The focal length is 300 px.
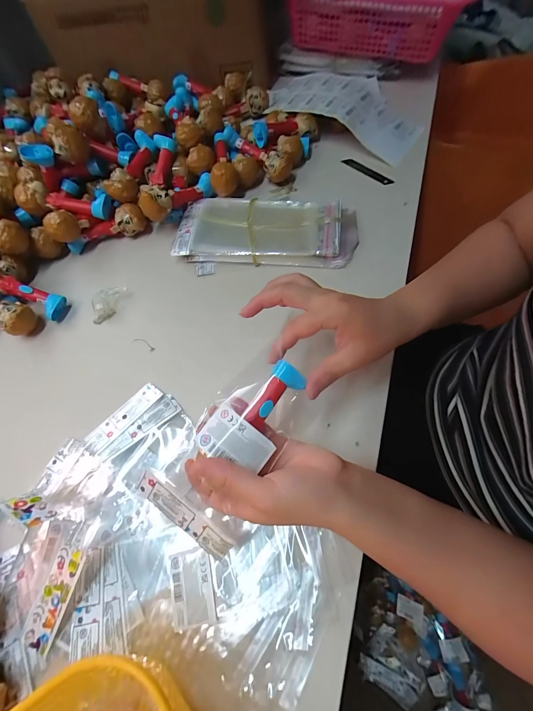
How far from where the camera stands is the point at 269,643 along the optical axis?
0.840ft

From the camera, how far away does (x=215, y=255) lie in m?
0.445

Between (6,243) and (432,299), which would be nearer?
(432,299)

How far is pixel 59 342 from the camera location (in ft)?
1.378

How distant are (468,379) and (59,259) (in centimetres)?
63.2

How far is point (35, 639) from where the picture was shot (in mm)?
266

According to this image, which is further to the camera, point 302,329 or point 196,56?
point 196,56

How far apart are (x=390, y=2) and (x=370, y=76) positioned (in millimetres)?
111

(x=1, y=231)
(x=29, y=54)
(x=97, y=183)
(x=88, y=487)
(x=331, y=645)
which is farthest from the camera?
(x=29, y=54)

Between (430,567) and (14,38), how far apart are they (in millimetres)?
1055

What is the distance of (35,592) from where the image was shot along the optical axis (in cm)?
28.4

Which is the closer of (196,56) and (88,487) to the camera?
(88,487)

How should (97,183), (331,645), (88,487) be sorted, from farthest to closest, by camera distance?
(97,183) → (88,487) → (331,645)

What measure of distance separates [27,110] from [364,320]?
744 millimetres

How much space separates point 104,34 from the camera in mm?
530

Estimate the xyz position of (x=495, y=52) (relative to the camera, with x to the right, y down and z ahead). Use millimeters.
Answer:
(935, -1238, 1208)

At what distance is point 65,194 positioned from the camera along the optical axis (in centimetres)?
45.0

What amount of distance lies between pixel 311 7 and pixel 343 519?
86.2cm

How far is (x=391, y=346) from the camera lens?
0.281 m

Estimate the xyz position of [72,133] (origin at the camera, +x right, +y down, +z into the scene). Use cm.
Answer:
(-27.7, -31.8, 42.3)

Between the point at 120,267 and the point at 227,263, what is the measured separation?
0.165 meters

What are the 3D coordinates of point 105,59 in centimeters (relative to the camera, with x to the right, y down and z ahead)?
(-33.0, -60.4, 60.4)

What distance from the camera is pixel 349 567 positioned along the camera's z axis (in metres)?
0.278
